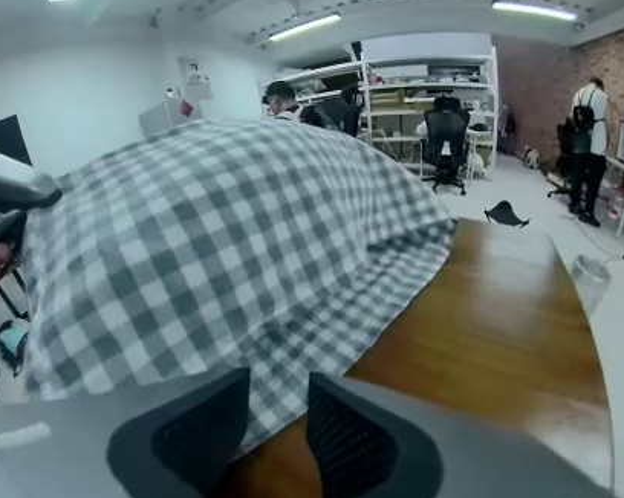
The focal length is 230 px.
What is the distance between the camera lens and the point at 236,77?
2735mm

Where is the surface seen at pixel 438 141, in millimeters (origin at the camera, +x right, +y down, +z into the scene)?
(1338, -1120, 2208)

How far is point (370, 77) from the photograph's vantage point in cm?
275.7

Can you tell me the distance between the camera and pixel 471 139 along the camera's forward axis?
2.40 metres

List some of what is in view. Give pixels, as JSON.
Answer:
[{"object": "pillowcase", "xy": [225, 239]}]

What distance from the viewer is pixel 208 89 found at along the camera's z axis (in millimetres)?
2402

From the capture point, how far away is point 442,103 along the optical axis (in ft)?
6.66

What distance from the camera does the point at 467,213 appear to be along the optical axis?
1.95 meters

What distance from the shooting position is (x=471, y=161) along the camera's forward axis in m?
2.58

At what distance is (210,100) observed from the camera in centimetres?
244.9

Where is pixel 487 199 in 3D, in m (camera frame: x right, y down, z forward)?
(1.855, -0.520, 2.172)
